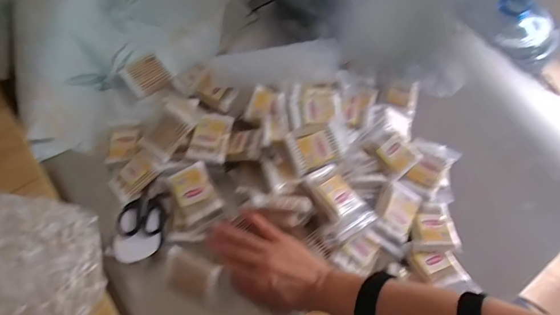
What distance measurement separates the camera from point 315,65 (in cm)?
57.1

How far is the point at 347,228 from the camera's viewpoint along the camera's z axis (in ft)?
1.523

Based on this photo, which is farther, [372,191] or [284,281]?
[372,191]

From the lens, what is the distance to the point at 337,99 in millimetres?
552

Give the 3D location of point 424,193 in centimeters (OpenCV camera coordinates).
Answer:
(19.9, 4.9, 52.0)

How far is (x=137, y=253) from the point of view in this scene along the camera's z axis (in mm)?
484

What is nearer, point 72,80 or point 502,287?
point 72,80

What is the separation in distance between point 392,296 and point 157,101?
0.444 meters

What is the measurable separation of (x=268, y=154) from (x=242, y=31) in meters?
0.295

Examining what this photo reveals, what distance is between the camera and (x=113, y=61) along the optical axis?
59.6 centimetres

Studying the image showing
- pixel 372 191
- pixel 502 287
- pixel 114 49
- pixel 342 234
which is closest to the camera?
pixel 342 234

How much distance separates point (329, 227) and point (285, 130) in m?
0.139

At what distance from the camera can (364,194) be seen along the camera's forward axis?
20.51 inches

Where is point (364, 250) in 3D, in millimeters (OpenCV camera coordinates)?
(108, 119, 486)

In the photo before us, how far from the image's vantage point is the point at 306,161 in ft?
1.636

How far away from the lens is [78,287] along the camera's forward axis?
1.290 feet

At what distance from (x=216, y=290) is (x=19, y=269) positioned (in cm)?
20.9

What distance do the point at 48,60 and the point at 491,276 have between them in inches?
56.43

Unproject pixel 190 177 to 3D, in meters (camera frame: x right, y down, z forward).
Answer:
(-0.121, 0.027, 0.513)

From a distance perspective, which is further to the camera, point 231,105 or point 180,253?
point 231,105

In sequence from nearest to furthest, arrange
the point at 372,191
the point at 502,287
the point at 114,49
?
the point at 372,191 < the point at 114,49 < the point at 502,287

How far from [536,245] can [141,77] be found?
124.6cm

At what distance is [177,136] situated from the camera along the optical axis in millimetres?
537
